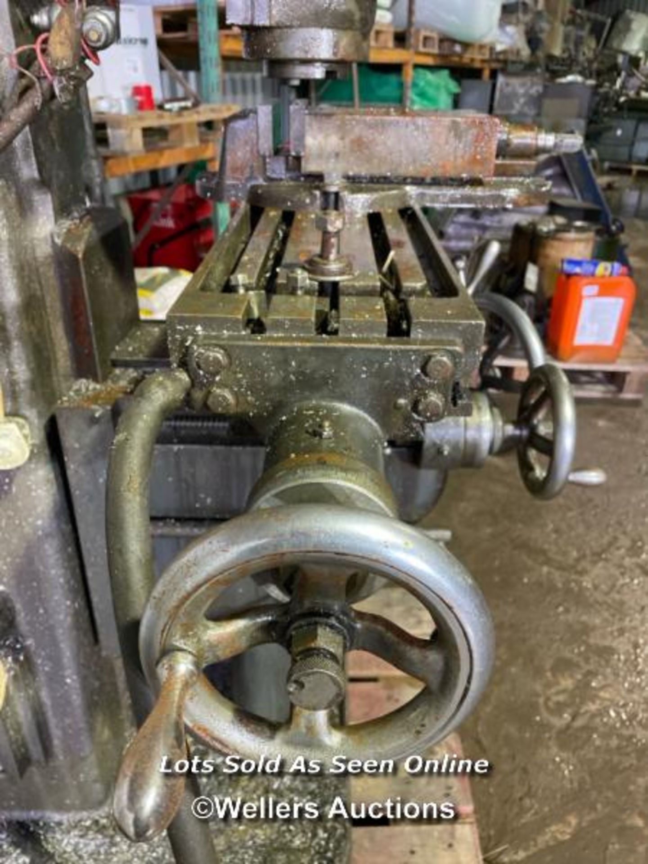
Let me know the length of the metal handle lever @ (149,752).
~0.106 meters

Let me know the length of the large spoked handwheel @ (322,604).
~0.238 meters

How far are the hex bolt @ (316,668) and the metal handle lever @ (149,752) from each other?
~0.114 meters

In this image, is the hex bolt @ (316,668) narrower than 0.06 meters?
yes

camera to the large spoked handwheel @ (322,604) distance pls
~0.666 meters

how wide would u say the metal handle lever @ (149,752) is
~0.032 meters

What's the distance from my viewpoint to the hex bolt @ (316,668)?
~0.626 meters

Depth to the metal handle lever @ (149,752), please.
~0.565 meters

